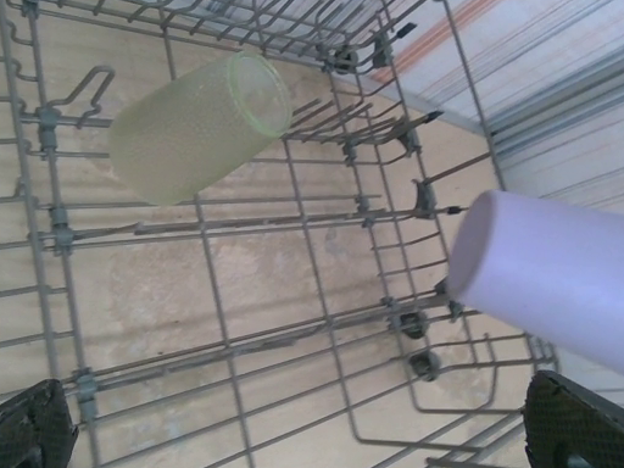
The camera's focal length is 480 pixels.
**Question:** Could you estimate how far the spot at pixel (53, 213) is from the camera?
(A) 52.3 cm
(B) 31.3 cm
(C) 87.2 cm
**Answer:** B

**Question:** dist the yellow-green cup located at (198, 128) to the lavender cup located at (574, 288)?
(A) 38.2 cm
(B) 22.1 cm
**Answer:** B

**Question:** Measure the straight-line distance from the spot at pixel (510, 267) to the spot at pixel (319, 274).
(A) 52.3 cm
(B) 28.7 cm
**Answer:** B

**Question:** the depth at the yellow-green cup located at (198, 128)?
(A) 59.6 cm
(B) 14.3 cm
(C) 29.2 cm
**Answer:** C

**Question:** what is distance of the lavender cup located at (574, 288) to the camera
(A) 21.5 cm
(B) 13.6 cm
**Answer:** A

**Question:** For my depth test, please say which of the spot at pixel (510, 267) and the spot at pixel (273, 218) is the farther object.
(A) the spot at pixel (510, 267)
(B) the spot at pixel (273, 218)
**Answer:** B

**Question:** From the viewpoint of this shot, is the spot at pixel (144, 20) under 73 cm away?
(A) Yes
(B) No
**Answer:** A

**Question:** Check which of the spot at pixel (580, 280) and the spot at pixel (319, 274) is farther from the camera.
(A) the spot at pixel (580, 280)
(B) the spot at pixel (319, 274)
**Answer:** B

